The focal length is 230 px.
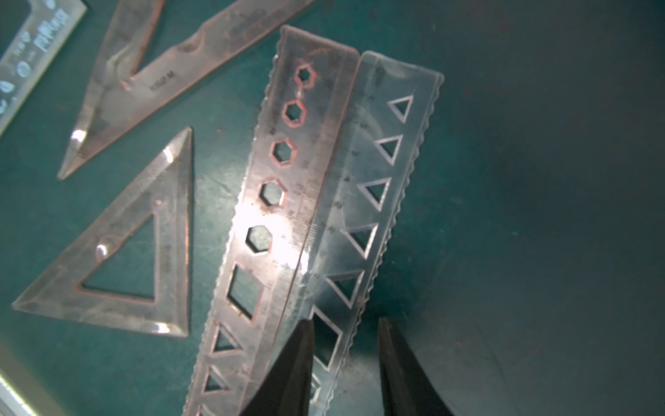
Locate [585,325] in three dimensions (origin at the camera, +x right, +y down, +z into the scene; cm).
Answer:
(9.9, 4.5, 9.3)

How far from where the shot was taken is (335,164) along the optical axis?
0.10 m

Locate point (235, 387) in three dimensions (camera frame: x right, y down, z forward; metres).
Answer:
(-0.047, 0.079, 0.108)

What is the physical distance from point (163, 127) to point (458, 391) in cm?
16.4

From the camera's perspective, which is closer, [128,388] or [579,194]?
[579,194]

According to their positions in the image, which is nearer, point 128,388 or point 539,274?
point 539,274

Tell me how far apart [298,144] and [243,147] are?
0.02m

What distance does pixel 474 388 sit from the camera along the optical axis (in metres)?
0.10

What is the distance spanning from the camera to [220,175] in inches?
3.92

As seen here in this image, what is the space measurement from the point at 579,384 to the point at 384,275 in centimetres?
9.0

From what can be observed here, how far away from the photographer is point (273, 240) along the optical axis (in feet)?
0.33

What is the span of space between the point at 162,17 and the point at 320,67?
69 mm

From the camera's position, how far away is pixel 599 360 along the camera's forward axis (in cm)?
9.4

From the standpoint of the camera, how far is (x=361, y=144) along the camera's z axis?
0.09 m

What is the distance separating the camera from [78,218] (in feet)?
0.35

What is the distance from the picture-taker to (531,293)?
93mm

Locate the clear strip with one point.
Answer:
[368,118]
